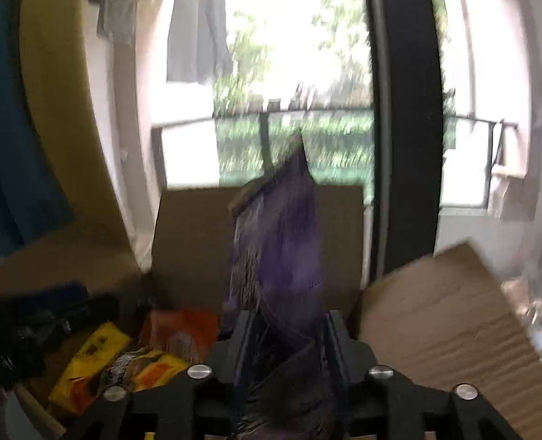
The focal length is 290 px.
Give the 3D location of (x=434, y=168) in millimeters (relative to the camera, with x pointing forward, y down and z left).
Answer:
(262, -57, -170)

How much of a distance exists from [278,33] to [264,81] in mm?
315

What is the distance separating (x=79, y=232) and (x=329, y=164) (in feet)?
4.965

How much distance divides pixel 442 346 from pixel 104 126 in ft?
6.279

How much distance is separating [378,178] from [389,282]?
0.127 m

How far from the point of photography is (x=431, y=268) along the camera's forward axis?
0.731 feet

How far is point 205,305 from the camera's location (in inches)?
13.00

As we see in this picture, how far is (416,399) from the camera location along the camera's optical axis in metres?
0.057

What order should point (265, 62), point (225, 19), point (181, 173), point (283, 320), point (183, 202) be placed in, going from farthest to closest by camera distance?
point (181, 173)
point (265, 62)
point (225, 19)
point (183, 202)
point (283, 320)

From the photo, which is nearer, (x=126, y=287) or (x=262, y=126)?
(x=126, y=287)

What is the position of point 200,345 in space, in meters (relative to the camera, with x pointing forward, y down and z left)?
(0.280, 0.134, 0.078)

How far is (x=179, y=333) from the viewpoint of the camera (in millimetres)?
290

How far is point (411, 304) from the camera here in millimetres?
202

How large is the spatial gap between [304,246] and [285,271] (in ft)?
0.040

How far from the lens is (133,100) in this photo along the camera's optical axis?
1.556 meters

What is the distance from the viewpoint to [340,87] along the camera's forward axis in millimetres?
1506

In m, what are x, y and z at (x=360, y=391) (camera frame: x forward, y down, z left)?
(0.066, 0.047, -0.025)

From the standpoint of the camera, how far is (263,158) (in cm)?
173.4

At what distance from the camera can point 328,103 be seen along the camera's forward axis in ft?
5.093

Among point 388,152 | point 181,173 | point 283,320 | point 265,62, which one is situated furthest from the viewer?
point 181,173

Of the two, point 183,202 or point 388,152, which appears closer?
point 388,152

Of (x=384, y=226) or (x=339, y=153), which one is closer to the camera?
(x=384, y=226)

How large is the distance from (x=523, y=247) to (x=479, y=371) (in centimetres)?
216.3
